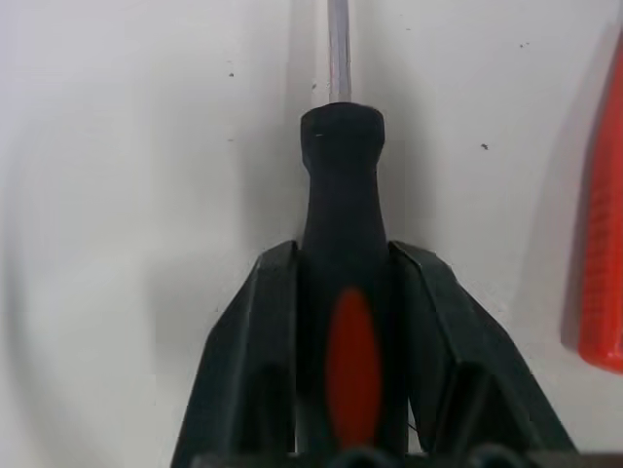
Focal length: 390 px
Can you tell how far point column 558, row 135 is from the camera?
106 mm.

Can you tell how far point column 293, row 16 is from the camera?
113 mm.

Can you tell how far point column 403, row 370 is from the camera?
75 mm.

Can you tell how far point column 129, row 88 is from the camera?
109 mm.

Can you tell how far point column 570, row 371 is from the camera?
94 mm.

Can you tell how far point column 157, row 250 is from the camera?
100 mm.

